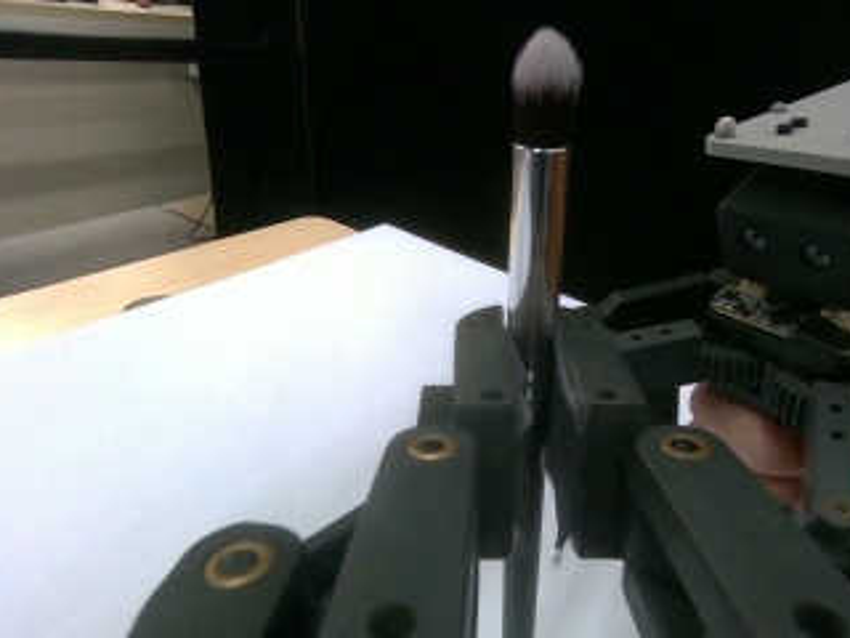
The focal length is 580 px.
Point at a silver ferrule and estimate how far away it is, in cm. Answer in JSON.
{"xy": [537, 163], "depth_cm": 8.0}
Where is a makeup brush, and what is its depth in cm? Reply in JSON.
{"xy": [545, 70], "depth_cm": 7.6}
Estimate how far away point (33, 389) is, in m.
0.316
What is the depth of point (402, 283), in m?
0.503
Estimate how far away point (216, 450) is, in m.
0.301
